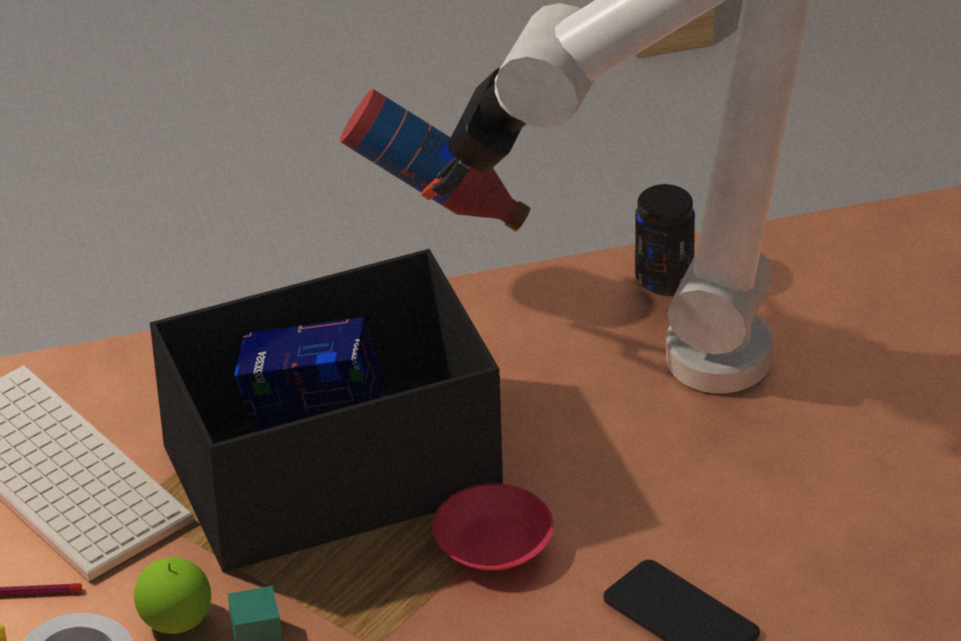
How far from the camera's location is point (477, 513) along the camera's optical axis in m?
3.703

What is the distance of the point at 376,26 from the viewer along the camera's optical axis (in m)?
5.907

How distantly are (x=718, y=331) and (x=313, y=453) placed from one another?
466mm

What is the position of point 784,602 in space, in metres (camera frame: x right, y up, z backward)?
(0.299, -0.277, -3.607)

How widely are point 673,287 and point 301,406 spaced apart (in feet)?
1.597

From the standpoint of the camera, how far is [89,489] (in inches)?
146.82

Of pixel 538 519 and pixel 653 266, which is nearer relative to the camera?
pixel 538 519

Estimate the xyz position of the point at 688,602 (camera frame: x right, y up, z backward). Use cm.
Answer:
(20.4, -27.6, -359.9)

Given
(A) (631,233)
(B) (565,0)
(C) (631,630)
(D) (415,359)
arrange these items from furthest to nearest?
1. (B) (565,0)
2. (A) (631,233)
3. (D) (415,359)
4. (C) (631,630)

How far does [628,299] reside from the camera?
155.78 inches

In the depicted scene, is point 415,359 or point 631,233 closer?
point 415,359

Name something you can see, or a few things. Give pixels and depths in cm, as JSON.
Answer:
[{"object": "jar", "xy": [664, 236], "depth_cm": 390.4}, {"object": "cube", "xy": [254, 615], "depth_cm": 355.2}]

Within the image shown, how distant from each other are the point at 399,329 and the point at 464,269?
1636mm

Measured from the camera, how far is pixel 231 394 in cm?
378.4

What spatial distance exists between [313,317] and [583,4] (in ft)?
7.426

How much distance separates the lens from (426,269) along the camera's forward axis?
12.382 ft

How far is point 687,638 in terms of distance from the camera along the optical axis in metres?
3.563

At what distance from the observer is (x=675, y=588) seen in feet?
11.859
